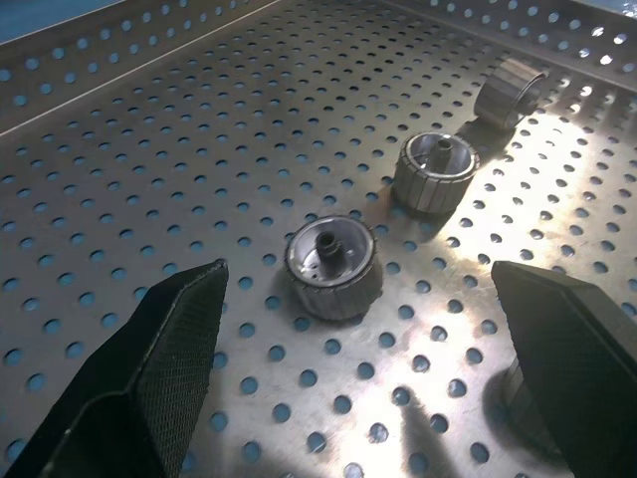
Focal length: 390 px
Say which is nearer to the lens: the spot at pixel (186, 169) or the spot at pixel (298, 434).
Answer: spot at pixel (298, 434)
Can you estimate how far the spot at pixel (186, 169) is from the spot at pixel (154, 436) (meters)?
Answer: 0.169
How far from the camera would you say the spot at pixel (220, 36) is (meters)?
Answer: 0.304
